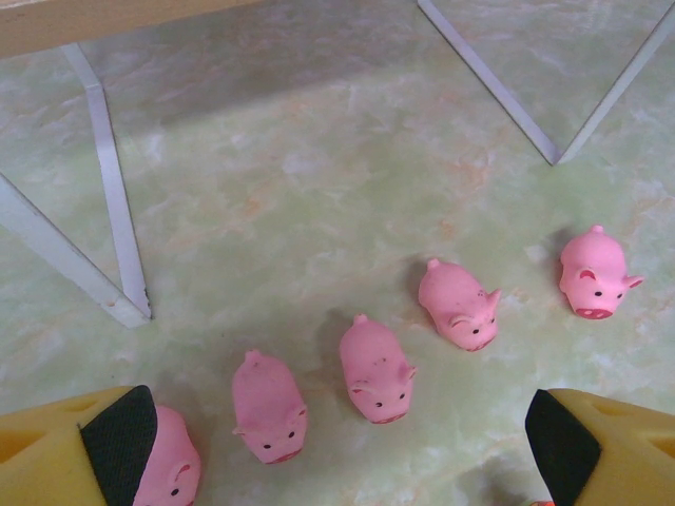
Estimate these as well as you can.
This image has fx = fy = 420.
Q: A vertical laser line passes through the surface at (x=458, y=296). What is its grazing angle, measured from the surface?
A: 83°.
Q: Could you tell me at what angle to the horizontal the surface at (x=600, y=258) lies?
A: 7°.
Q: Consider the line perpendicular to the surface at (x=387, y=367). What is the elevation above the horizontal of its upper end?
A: 82°.
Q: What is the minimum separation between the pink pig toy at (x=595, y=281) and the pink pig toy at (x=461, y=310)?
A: 4.4cm.
